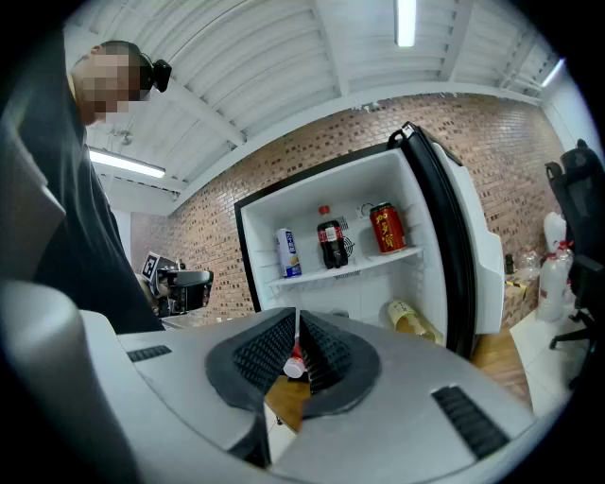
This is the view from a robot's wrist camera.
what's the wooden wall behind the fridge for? It's brick-patterned, not wooden.
Between the red can at (386,229) and the blue-and-white can at (289,252), which is further from where the shot was taken? The blue-and-white can
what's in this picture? A wrist or hand-held gripper camera view of an open mini fridge with drinks inside, in a room with a brick-patterned wall and a person in black at the left.
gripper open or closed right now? It looks nearly closed, with the finger tips about together.
In three-dimensional space, how far apart are the spot at pixel (389,232) and the blue-and-white can at (289,252)? 0.272 m
